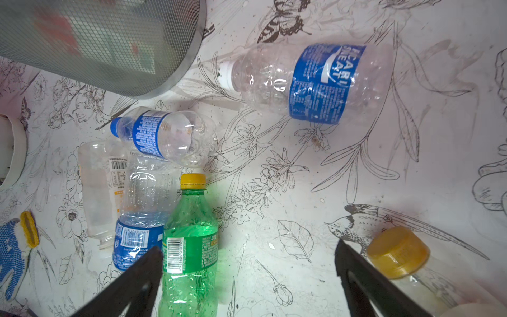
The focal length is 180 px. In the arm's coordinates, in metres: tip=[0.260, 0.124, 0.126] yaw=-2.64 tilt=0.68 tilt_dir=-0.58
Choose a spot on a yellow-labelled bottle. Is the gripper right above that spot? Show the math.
Yellow-labelled bottle: pixel (444, 291)
Spot straight below the gripper: (286, 215)
Gap right in the image ≈ 0.134 m
Gap up in the image ≈ -0.051 m
Image right, in the arm's axes = (cos(yaw), sin(yaw)) = (cos(-2.64), sin(-2.64)) = (-0.877, -0.481)
Image up, in the arm's axes = (-sin(yaw), cos(yaw)) = (0.481, -0.877)
Move = gap right × image right + gap up × image up = 0.134 × (-0.877, -0.481) + (-0.051) × (0.481, -0.877) = (-0.142, -0.020) m
Target = tip + move = (0.260, 0.124) + (-0.142, -0.020) = (0.118, 0.104) m
Distance to move = √((-0.142)² + (-0.020)²) = 0.143 m
Lined up (within 0.02 m)? 0.143 ≥ 0.02, so no
